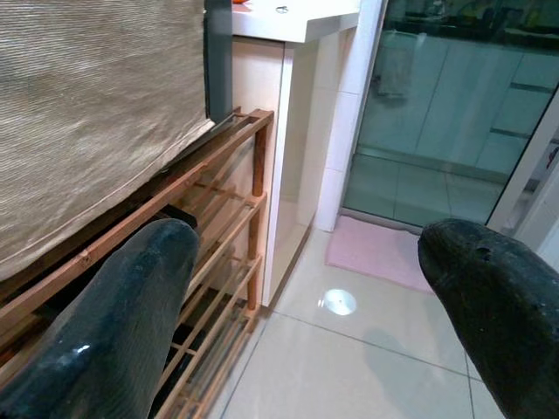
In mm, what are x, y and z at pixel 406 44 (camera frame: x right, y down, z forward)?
(432, -552, 1191)

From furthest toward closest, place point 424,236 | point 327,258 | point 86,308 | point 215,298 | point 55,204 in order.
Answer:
point 327,258, point 215,298, point 55,204, point 424,236, point 86,308

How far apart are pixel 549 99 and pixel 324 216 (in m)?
0.759

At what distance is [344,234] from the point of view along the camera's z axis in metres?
1.257

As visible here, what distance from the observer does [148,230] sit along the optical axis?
0.278 feet

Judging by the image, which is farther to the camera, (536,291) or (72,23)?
(72,23)

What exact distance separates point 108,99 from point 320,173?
0.836 meters

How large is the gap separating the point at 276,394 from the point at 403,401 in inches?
11.84

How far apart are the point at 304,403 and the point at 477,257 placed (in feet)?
2.823

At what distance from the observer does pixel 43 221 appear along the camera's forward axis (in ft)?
0.833

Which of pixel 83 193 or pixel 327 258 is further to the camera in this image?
pixel 327 258

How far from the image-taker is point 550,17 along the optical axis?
1.046 meters

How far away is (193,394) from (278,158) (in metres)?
0.522

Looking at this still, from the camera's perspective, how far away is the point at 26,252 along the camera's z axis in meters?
0.249

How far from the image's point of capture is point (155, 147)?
1.180 feet

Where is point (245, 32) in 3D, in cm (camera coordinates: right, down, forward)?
(-5.8, -29.1, 58.3)

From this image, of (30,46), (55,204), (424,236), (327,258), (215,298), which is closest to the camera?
(424,236)

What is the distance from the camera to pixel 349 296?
103.4 centimetres

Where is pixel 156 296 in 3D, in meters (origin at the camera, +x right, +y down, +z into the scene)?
(-0.026, 0.019, 0.073)

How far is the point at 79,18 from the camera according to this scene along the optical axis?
249 mm

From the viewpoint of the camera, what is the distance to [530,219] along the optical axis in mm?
1111

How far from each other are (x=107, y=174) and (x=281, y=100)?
408 mm

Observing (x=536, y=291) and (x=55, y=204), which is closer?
(x=536, y=291)
